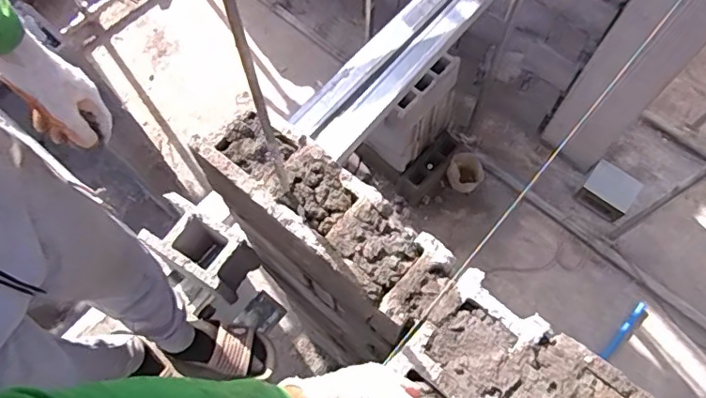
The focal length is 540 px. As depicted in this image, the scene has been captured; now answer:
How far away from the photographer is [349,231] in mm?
718

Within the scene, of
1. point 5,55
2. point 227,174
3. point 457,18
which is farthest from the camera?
point 457,18

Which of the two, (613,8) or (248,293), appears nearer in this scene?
(613,8)

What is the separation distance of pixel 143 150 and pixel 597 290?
2140 millimetres

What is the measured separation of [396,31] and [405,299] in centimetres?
98.4

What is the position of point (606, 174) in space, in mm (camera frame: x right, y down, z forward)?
(1222, -120, 2611)

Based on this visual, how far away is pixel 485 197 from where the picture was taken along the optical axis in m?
2.767

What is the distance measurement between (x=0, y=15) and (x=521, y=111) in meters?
2.559

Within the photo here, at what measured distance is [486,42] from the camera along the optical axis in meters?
2.574

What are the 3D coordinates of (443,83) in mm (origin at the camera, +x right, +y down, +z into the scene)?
(386, -495, 2307)

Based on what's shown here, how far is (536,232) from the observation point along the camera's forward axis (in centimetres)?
268.5

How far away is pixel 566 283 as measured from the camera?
261.7cm

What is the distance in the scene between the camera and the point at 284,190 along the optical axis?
0.728m

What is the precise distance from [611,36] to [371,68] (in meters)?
1.180

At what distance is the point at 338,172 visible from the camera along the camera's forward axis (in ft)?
2.497

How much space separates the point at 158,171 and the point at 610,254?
6.880 feet

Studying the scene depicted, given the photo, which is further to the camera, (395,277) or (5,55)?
(395,277)

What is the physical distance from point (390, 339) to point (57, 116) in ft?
1.726

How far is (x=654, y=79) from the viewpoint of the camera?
83.37 inches

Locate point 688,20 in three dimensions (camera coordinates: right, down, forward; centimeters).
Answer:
(112.6, -60.0, 181.5)

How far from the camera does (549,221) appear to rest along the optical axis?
2.686 metres

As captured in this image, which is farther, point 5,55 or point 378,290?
point 378,290

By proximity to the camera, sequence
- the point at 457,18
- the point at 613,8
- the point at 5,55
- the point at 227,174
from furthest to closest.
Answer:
1. the point at 613,8
2. the point at 457,18
3. the point at 227,174
4. the point at 5,55
